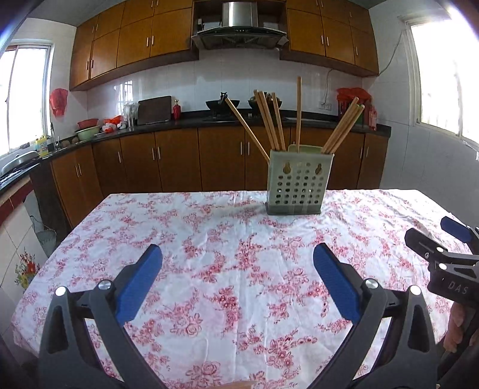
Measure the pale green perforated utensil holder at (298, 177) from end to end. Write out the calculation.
True span ≈ 15.3 cm
Opposite edges: (297, 214), (302, 145)
Apparent span = sqrt((302 - 297)^2 + (214 - 145)^2) = 69 px
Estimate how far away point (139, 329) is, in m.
0.15
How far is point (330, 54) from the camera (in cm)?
123.1
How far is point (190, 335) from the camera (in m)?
0.16
